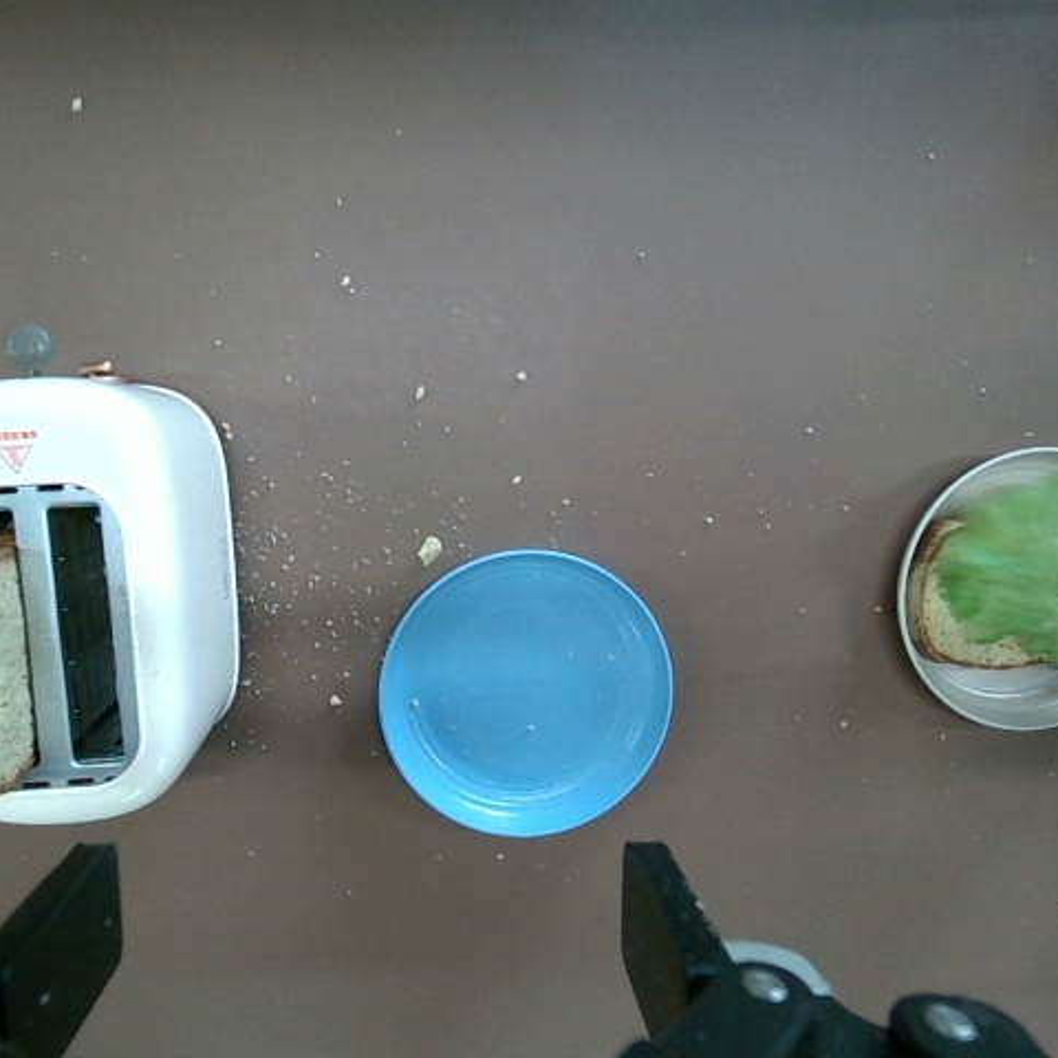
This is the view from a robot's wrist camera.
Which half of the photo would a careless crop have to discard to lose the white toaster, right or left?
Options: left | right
left
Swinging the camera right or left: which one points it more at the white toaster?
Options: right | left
left
